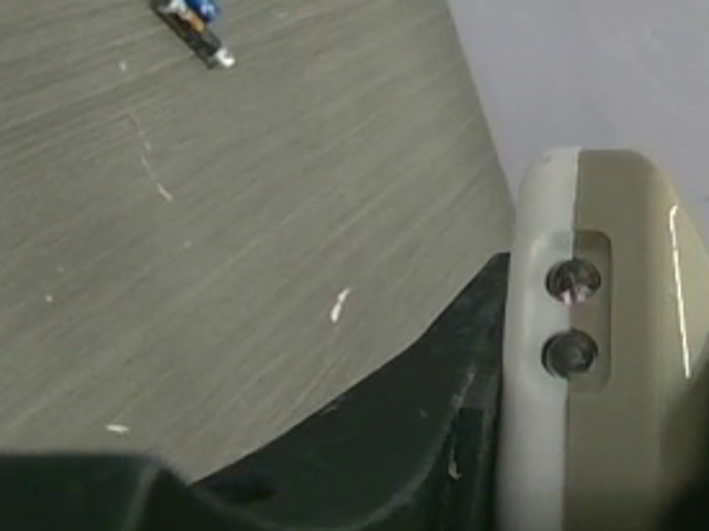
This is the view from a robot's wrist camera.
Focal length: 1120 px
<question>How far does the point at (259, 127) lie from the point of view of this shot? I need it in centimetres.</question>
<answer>53.5 centimetres</answer>
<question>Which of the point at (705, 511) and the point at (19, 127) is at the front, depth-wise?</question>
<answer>the point at (705, 511)</answer>
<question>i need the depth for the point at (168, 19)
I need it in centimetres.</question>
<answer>48.6 centimetres</answer>
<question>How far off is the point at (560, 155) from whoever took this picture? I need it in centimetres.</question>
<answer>11.5 centimetres</answer>
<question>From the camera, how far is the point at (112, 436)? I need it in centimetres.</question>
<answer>41.4 centimetres</answer>
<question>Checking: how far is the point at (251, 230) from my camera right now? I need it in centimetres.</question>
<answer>51.3 centimetres</answer>
